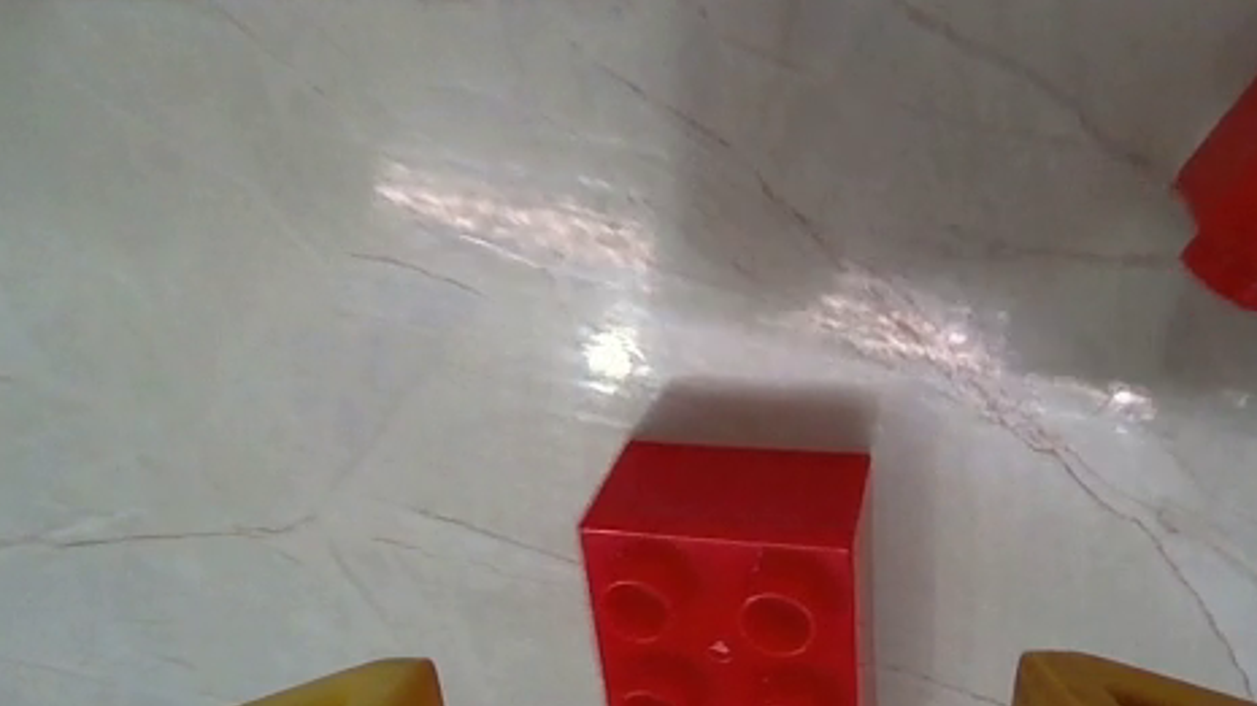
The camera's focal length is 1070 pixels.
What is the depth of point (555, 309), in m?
0.132
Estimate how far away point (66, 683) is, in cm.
19.0
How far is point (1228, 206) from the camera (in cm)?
9.4
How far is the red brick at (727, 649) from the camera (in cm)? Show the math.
True span: about 3.1 cm
Edge pixels: (599, 648), (861, 652)
Span in the image = sqrt((861 - 599)^2 + (652 - 648)^2) = 262 px
Depth = focal length * true span / span in the image = 1070 * 3.1 / 262 = 12.7 cm
